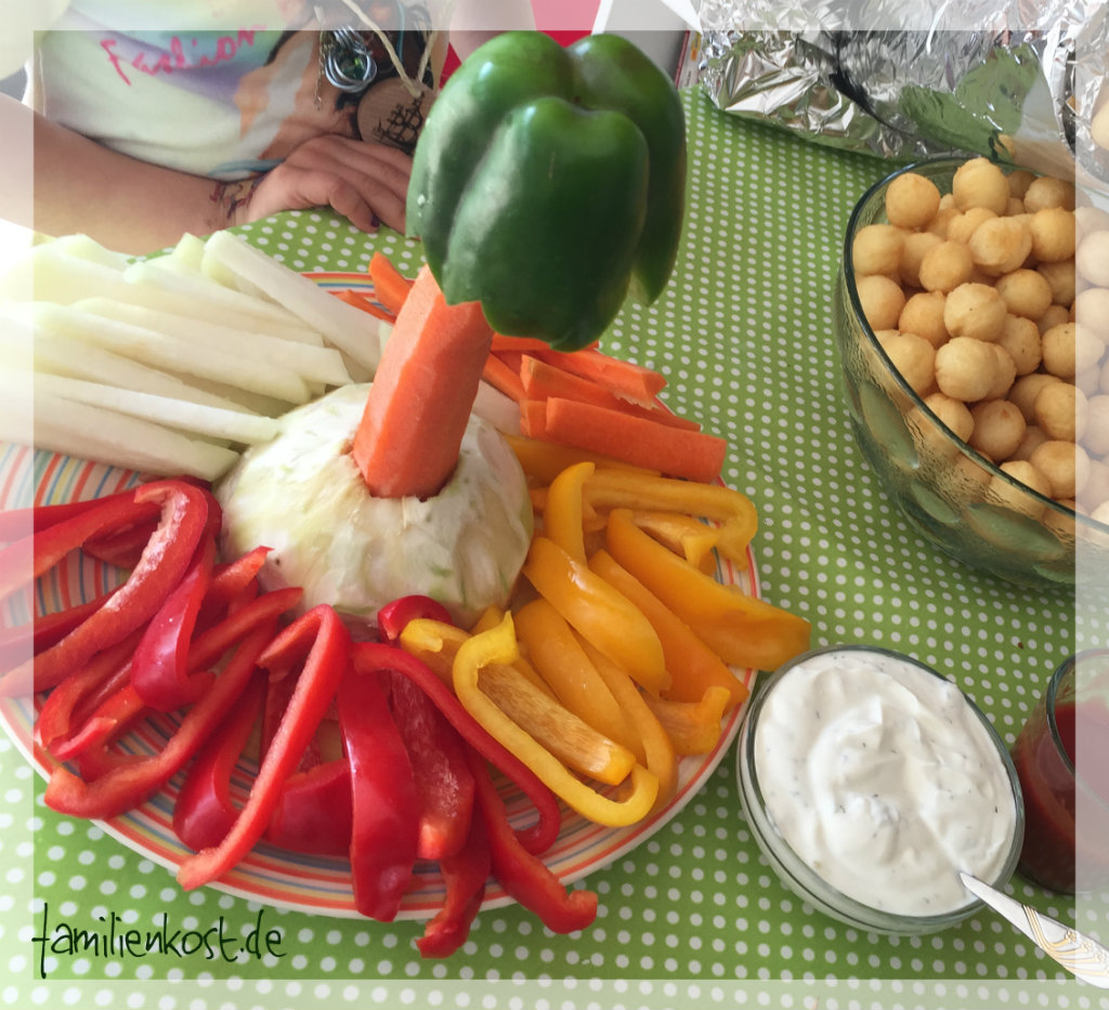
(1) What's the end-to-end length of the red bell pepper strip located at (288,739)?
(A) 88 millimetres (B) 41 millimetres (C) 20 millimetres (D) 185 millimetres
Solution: A
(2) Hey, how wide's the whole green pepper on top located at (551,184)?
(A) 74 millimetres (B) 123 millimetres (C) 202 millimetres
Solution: A
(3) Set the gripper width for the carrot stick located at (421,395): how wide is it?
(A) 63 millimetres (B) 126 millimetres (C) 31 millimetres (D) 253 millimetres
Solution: C
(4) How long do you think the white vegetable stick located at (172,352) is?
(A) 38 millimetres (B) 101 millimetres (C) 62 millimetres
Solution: B
